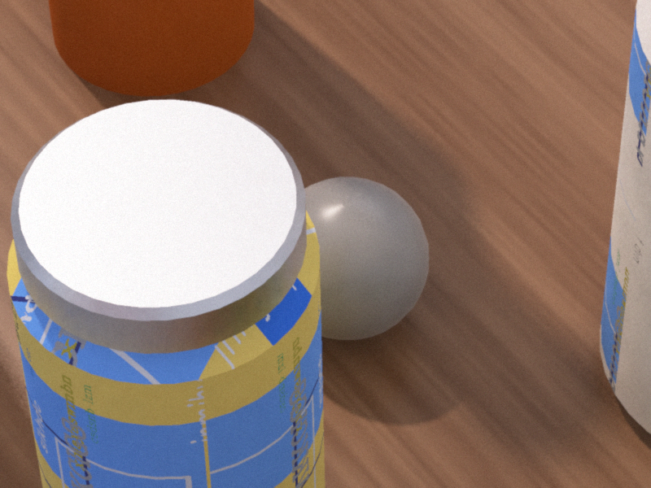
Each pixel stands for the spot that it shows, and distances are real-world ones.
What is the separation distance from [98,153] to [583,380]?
170 mm

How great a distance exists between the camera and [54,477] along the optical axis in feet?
1.916

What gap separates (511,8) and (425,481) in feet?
0.571

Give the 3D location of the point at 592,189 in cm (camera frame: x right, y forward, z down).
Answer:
(7.4, 70.4, -1.5)

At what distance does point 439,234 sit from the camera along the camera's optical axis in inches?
27.33

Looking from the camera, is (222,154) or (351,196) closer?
(222,154)

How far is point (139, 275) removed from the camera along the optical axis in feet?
1.731

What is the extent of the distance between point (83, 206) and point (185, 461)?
62mm

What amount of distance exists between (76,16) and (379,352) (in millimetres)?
135

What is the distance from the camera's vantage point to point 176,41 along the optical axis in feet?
2.346

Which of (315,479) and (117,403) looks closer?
(117,403)

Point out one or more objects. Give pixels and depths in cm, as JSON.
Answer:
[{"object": "ball", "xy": [365, 256], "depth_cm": 64.0}]

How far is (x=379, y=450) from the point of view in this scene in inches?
25.47

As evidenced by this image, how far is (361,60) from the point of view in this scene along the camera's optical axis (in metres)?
0.738

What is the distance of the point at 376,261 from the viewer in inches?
25.22

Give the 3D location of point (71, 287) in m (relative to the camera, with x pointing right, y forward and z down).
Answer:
(-0.053, 0.526, 0.009)

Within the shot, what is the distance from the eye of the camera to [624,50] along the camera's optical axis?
73.9cm

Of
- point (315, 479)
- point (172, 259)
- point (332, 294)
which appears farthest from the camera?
point (332, 294)
